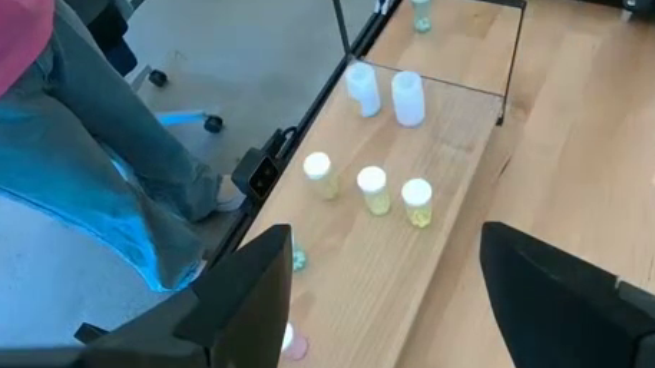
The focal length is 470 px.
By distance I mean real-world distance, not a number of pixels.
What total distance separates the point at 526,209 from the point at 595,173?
8.8 centimetres

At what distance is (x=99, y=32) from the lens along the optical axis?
1210 millimetres

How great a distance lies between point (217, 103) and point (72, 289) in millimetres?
851

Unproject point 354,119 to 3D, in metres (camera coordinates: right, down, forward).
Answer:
(0.033, -0.077, 0.544)

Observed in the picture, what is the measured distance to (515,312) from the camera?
91 millimetres

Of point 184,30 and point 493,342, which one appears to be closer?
point 493,342

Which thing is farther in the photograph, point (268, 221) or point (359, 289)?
point (268, 221)

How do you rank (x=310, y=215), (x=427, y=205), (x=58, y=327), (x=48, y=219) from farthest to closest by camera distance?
(x=48, y=219) > (x=58, y=327) > (x=310, y=215) > (x=427, y=205)

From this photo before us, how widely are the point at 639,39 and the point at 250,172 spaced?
51.6 centimetres

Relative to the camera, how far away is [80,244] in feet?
5.524

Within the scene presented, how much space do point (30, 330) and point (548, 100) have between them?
170.8cm

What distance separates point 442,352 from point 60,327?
4.898 ft

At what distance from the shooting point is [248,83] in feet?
6.264

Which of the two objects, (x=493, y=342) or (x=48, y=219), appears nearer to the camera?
(x=493, y=342)

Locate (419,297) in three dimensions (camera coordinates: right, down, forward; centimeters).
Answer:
(8.6, 10.6, 43.3)

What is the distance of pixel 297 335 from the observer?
0.429m

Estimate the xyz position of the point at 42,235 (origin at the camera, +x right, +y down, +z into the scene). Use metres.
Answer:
(-1.050, 0.189, 1.745)

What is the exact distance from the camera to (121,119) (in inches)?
42.03

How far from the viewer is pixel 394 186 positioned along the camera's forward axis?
19.38 inches

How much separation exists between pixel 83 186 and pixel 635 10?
1008 mm

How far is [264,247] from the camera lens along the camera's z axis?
0.091 m

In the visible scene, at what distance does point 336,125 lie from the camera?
547 mm

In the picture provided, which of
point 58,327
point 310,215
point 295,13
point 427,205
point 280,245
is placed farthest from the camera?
point 295,13
